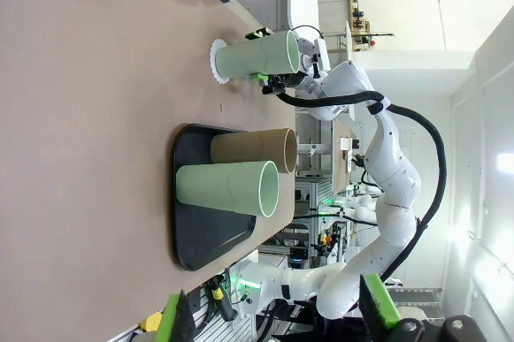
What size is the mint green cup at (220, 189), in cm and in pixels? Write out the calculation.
Physical size ≈ 16.2 cm
Edge pixels: (176, 189), (278, 189)
Size in pixels = 278 − 176 = 102 px
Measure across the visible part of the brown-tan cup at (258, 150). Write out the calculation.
Physical size ≈ 16.4 cm
Edge pixels: (210, 150), (296, 150)
Size in pixels = 296 − 210 = 86 px
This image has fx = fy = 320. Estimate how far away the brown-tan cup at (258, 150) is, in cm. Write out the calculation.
Depth = focal length × physical size ÷ size in pixels = 320 × 16.4 ÷ 86 = 61.0 cm
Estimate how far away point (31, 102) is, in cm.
24.9
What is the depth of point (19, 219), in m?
0.24
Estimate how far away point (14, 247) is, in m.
0.23
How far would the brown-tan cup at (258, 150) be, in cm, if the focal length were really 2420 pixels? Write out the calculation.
Depth = focal length × physical size ÷ size in pixels = 2420 × 16.4 ÷ 86 = 461.5 cm
